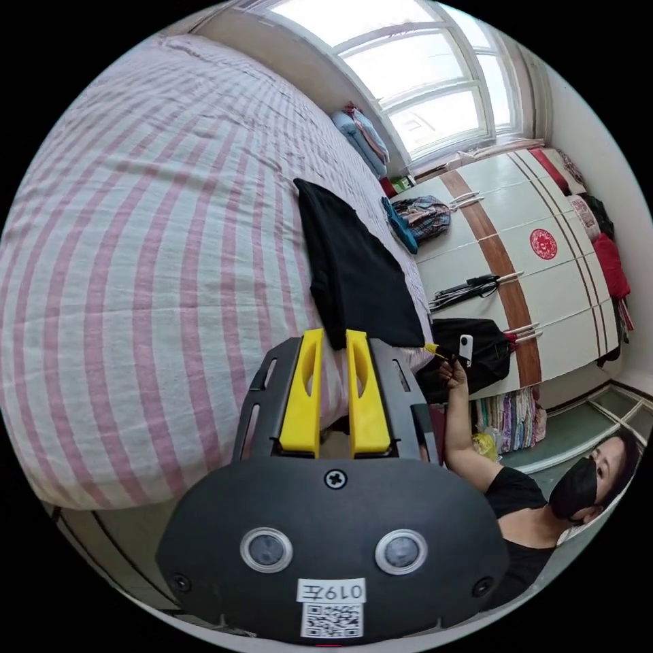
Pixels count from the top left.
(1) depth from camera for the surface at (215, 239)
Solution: Estimated at 196 mm.
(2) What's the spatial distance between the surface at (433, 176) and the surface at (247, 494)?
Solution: Close to 3677 mm.
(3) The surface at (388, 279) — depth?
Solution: 677 mm, roughly.
